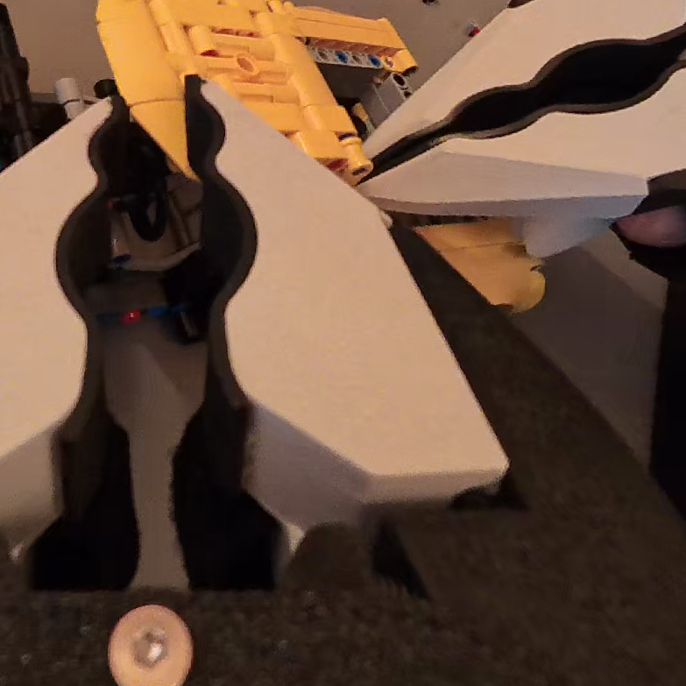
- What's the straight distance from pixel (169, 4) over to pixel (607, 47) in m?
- 0.108 m
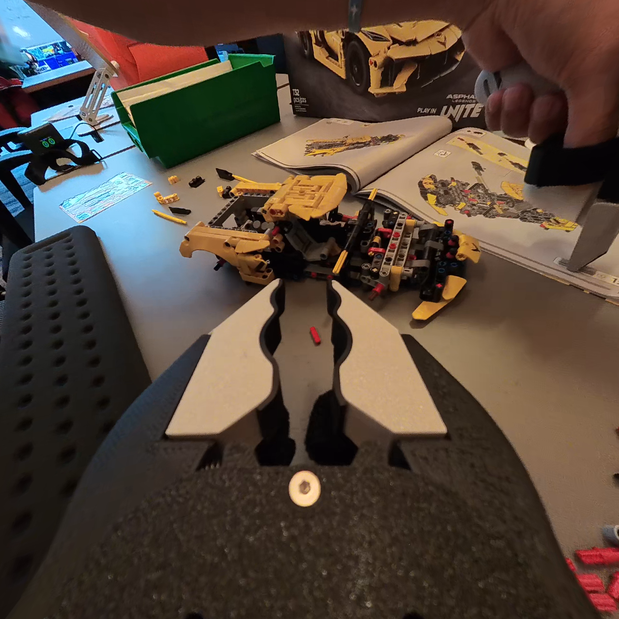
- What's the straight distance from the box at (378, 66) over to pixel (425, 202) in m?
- 0.297 m
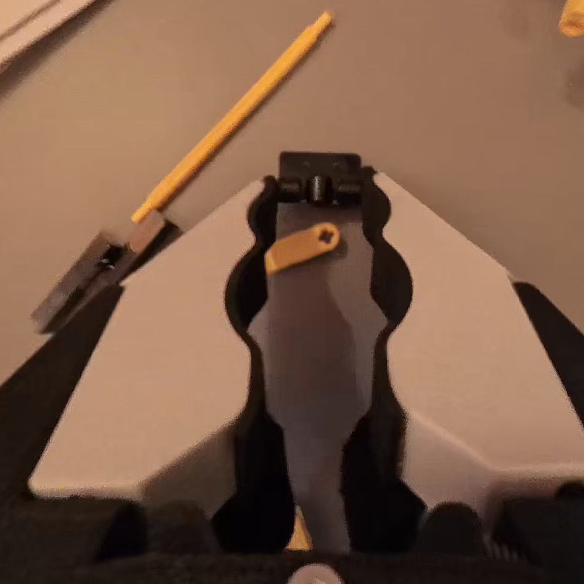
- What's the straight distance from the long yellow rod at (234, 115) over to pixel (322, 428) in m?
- 0.096 m
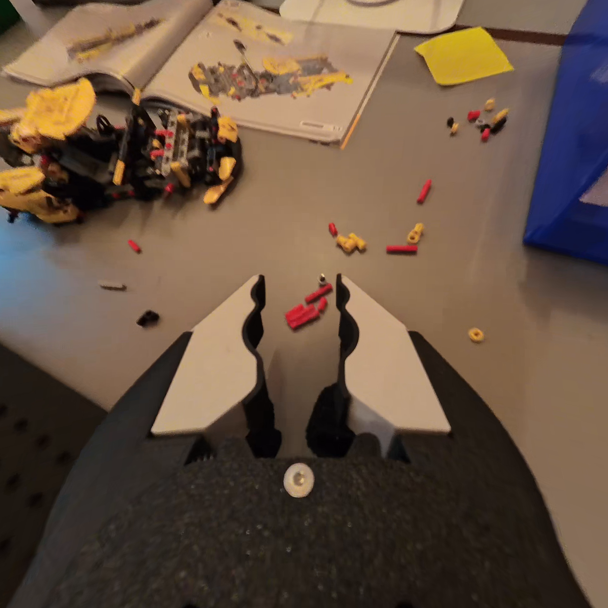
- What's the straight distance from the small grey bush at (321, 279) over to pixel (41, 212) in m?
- 0.266 m
